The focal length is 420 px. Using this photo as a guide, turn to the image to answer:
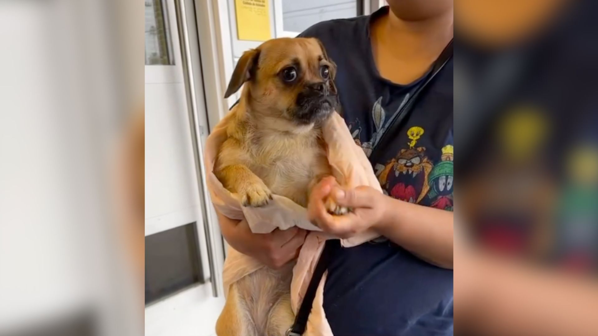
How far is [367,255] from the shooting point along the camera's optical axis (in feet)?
2.56

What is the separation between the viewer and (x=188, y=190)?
1773 mm

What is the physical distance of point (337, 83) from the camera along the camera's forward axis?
93 cm

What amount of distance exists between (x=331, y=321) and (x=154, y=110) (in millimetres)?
1117

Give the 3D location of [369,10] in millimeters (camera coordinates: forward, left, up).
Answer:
(2215, -375, 834)

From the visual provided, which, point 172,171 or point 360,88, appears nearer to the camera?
point 360,88

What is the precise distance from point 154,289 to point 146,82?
0.83m

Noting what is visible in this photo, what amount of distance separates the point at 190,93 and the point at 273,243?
1.02 meters

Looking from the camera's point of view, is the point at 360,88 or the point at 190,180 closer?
the point at 360,88

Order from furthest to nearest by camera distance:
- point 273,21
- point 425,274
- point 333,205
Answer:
1. point 273,21
2. point 425,274
3. point 333,205

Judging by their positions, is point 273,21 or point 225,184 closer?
point 225,184

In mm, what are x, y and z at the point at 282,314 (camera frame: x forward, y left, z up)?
(922, 35, -323)

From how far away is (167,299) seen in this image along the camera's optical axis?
178 cm

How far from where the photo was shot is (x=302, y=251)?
0.82m

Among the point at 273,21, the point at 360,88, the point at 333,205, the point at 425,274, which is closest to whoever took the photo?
the point at 333,205

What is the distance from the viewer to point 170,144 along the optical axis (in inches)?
66.2

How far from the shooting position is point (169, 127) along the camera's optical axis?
5.44ft

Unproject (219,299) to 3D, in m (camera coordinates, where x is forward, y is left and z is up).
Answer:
(1.92, 0.37, -0.60)

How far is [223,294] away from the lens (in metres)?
1.87

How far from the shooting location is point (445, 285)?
0.73 meters

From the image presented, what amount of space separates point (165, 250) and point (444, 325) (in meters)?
1.33

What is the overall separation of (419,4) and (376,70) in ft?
0.49

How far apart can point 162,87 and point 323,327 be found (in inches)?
46.5
